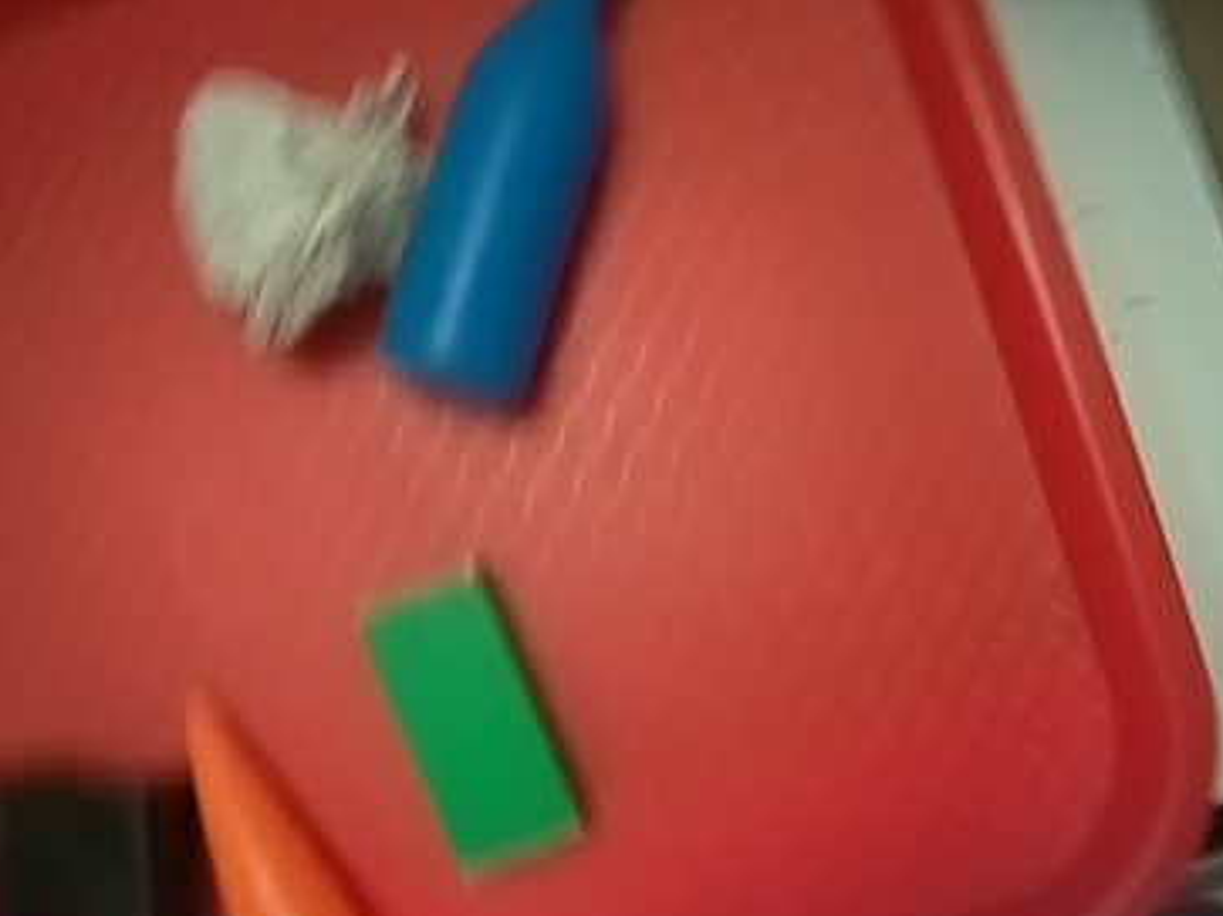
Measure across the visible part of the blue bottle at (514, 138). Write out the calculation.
True size ≈ 3.4 cm
Endpoints: (446, 118), (595, 163)
Size in pixels = √((595 − 446)² + (163 − 118)²) = 156 px
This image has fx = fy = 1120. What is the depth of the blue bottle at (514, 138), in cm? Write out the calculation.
Depth = focal length × true size ÷ size in pixels = 1120 × 3.4 ÷ 156 = 24.4 cm
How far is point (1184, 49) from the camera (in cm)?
25.5
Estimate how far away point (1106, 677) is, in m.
0.260
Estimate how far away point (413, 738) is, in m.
0.257
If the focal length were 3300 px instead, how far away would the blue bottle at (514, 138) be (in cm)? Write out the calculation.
Depth = focal length × true size ÷ size in pixels = 3300 × 3.4 ÷ 156 = 71.9 cm
